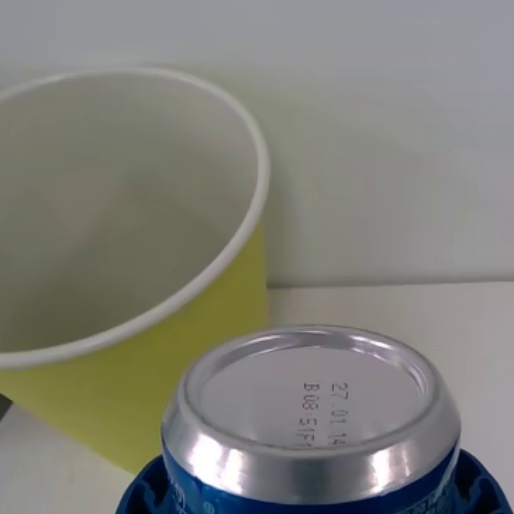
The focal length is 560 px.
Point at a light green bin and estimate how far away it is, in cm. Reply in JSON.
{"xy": [103, 279], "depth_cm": 44.2}
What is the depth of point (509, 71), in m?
0.344
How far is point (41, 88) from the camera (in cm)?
33.3
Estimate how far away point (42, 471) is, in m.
0.419
